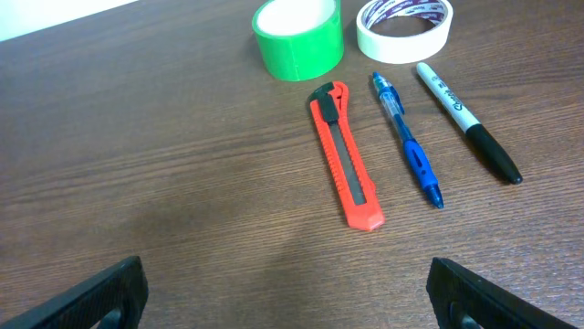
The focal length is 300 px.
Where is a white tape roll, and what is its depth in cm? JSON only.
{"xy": [406, 49], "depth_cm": 27.9}
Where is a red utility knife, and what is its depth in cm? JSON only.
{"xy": [329, 97], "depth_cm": 26.9}
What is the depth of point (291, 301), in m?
0.19
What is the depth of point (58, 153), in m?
0.33
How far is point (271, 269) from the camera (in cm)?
20.3
